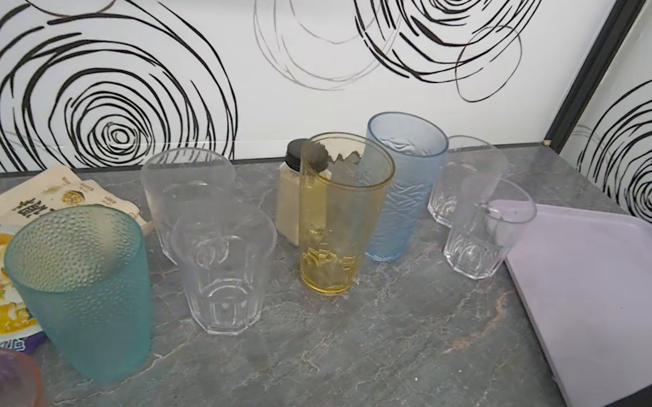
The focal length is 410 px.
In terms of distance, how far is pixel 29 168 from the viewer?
53.8 centimetres

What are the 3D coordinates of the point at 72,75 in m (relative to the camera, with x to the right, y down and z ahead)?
(-0.293, -0.136, 0.508)

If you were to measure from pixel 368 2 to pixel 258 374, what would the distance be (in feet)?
1.501

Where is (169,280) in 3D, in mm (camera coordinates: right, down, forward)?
(-156, 74, 414)

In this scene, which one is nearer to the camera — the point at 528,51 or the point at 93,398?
the point at 93,398

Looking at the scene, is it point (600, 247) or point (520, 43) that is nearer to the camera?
point (600, 247)

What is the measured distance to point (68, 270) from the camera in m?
0.305

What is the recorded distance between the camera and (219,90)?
57.0 centimetres

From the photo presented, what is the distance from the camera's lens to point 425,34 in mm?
614

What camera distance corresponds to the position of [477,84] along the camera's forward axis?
69.1 centimetres

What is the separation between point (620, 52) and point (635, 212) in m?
0.257

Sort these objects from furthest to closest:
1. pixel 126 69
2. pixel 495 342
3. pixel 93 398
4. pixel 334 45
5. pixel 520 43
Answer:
1. pixel 520 43
2. pixel 334 45
3. pixel 126 69
4. pixel 495 342
5. pixel 93 398

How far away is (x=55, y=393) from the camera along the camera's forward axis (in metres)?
0.316

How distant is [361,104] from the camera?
64.5 cm

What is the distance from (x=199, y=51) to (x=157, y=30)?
0.163 feet

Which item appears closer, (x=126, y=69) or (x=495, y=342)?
(x=495, y=342)

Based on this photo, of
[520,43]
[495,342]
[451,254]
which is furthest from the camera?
[520,43]

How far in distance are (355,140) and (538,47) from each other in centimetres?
47.5

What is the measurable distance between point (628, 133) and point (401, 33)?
0.433 m

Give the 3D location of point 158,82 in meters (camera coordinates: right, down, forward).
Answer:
(-0.208, -0.139, 0.542)

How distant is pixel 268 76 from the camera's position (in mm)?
580

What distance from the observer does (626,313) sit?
46.1cm

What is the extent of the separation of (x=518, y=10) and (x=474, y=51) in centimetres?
8.1
